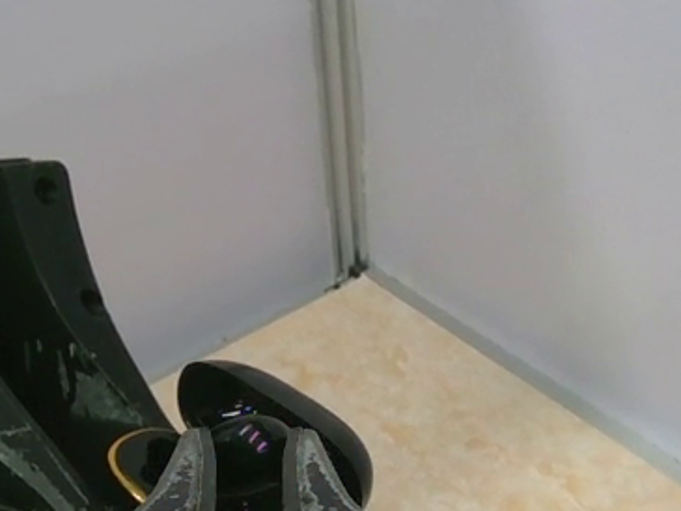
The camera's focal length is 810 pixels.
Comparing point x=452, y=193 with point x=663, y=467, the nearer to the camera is point x=663, y=467.
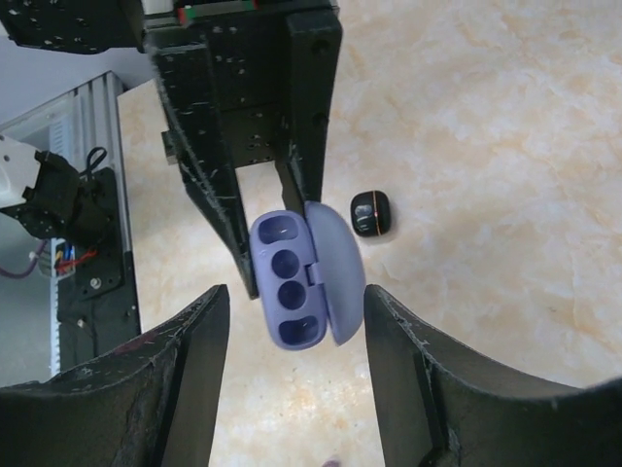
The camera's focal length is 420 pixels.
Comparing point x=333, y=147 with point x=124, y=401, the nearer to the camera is point x=124, y=401.
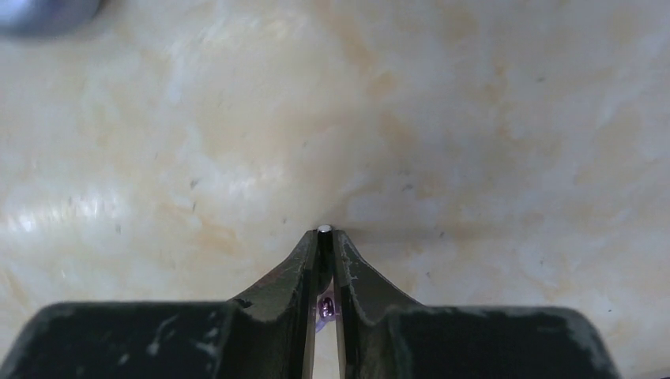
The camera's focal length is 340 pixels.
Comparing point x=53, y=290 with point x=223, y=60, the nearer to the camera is point x=223, y=60.
